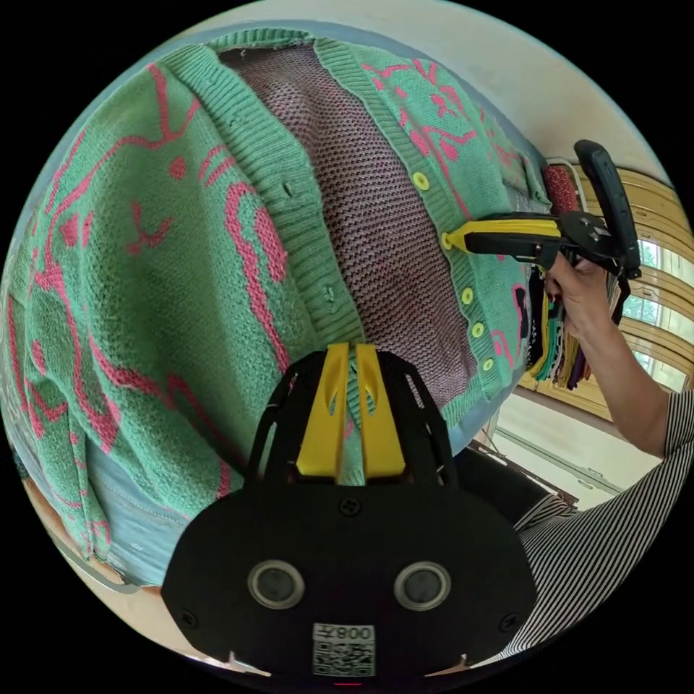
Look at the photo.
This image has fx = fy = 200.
For this image, determine the depth of the point at x=366, y=212. (Unit: millimeters) Roughly is fine. Number only. 152
Can you tell how far the point at x=250, y=303 is from the camera, in millimeters? Roughly is fine. Number only. 116
How far from the camera would you say the point at x=356, y=293 is, in millimeters? Roughly is fine. Number only. 164
Report the depth value at the point at x=371, y=315. (Unit: millimeters) Roughly is fine. Number only. 176
